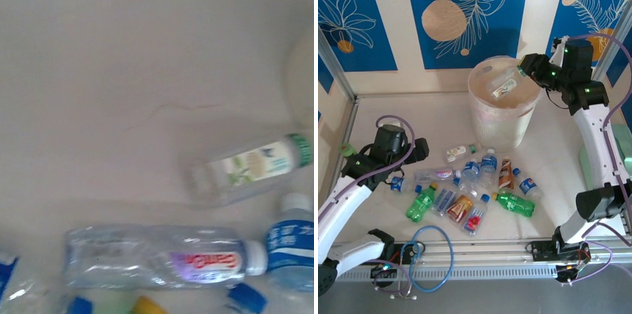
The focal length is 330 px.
How close are the fingertips to the red label at x=211, y=262, distance-wise? Answer in a sentence. Answer: Distance is 20.3 centimeters.
